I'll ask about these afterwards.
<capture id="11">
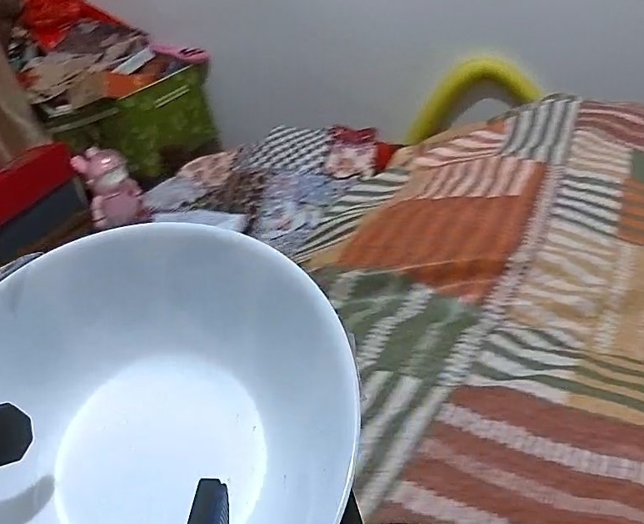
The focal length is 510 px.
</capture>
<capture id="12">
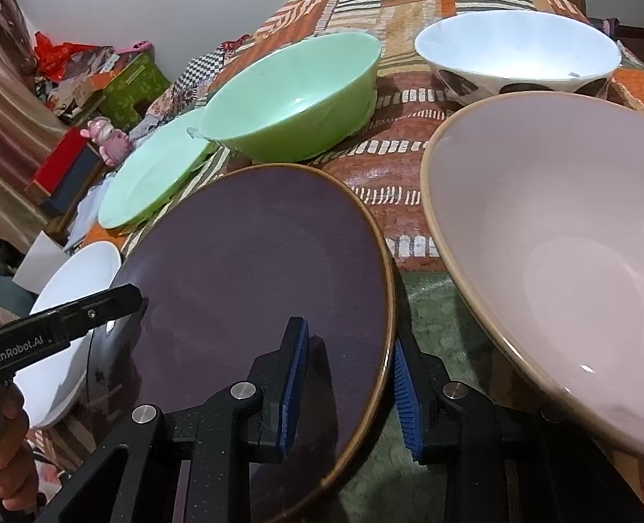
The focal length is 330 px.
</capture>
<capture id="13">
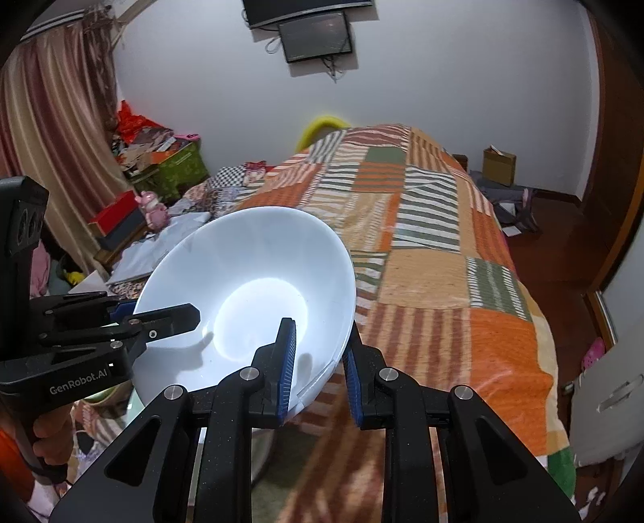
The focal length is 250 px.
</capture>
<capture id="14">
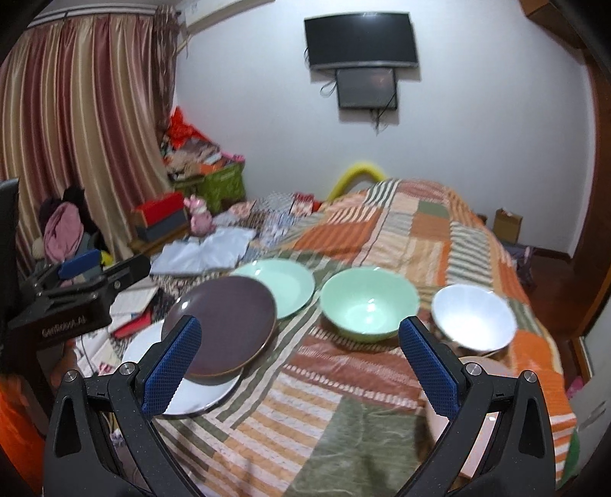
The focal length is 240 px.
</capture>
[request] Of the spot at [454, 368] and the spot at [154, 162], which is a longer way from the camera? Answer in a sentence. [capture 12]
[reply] My answer is the spot at [154, 162].
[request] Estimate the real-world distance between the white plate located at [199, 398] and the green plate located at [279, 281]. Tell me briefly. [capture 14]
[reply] Close to 0.27 m.
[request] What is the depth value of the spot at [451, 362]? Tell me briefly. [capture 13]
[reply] Estimated at 0.20 m.
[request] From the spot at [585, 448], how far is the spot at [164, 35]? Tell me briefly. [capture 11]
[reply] Roughly 1.96 m in a straight line.
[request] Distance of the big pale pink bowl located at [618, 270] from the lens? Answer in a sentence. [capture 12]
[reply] It's roughly 0.09 m from the lens.
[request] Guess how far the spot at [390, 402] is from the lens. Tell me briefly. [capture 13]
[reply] 0.07 m from the camera.
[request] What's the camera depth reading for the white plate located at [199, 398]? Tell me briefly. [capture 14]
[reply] Close to 0.24 m.
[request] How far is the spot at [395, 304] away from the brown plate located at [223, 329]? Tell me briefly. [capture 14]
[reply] approx 0.26 m
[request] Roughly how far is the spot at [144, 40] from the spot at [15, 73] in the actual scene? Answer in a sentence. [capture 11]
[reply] I'd say 0.50 m.
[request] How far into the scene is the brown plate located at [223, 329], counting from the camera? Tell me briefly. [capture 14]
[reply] Roughly 0.33 m from the viewpoint.
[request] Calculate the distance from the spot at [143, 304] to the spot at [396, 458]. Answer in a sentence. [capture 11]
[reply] It comes to 0.20 m.
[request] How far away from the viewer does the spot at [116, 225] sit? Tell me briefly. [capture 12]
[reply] Depth: 0.28 m.
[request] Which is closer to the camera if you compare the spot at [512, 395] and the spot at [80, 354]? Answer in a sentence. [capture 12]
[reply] Pretty sure it's the spot at [512, 395].
